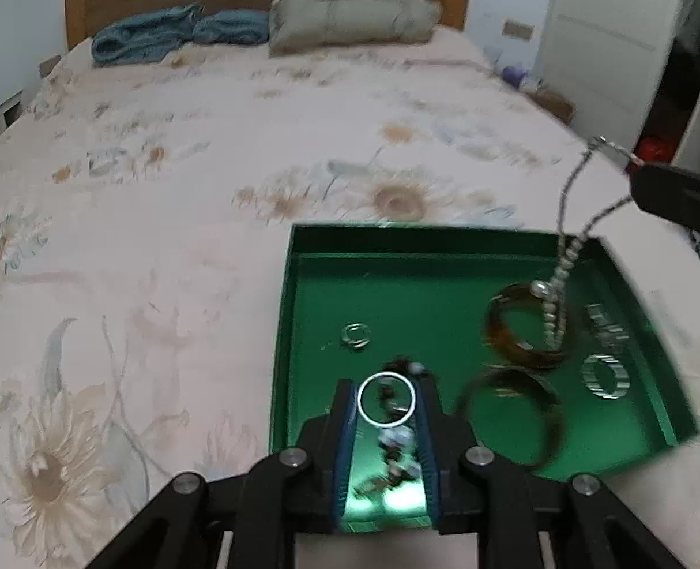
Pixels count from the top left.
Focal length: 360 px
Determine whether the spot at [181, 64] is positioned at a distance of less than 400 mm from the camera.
No.
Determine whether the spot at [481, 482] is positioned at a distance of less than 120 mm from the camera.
Yes.
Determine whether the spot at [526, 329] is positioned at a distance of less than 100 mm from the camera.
No.
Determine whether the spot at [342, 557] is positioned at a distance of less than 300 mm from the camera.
Yes.
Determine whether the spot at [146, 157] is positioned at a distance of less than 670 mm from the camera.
Yes.
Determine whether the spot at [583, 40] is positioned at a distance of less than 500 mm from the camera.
No.
